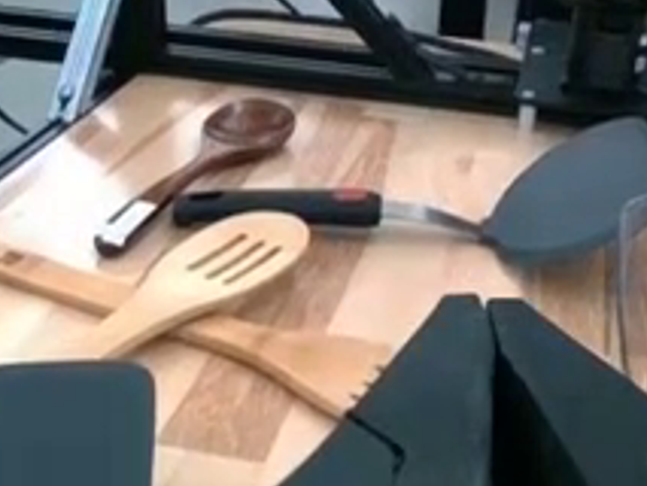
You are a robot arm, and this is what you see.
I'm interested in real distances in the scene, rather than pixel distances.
straight-line distance the spot at (x=517, y=250) to the spot at (x=599, y=302): 51 millimeters
the spot at (x=517, y=250) distance from viewpoint: 525 millimeters
more distant: the spot at (x=168, y=74) or the spot at (x=244, y=481): the spot at (x=168, y=74)
the spot at (x=599, y=302)-the spot at (x=517, y=135) closer to camera: the spot at (x=599, y=302)
foreground pick, the spot at (x=618, y=414) vs the spot at (x=460, y=65): the spot at (x=618, y=414)
d(the spot at (x=168, y=74), the spot at (x=517, y=135)): 280 millimeters
